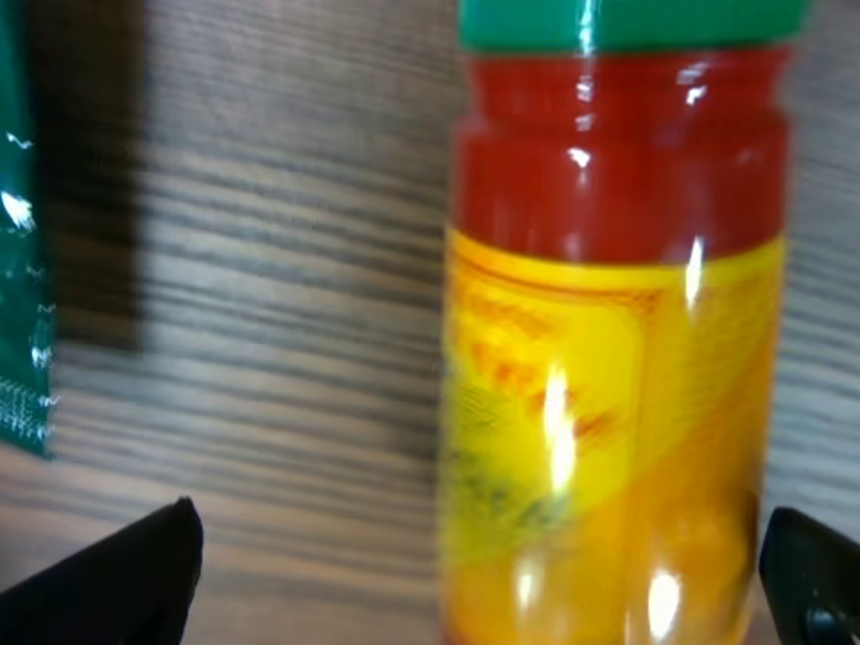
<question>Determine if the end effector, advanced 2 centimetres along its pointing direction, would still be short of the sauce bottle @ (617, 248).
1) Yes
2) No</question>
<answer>2)</answer>
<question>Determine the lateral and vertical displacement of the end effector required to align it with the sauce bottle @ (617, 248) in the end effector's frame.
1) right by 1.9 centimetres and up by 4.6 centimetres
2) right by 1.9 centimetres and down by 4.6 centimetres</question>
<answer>1)</answer>
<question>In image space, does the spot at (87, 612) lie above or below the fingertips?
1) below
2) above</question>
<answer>1)</answer>
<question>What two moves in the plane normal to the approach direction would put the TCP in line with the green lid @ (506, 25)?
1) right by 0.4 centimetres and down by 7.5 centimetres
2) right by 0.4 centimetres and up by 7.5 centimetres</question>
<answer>2)</answer>
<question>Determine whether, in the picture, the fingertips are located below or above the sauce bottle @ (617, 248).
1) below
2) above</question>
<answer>1)</answer>
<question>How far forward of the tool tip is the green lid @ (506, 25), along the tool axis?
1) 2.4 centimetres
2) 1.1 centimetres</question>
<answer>1)</answer>
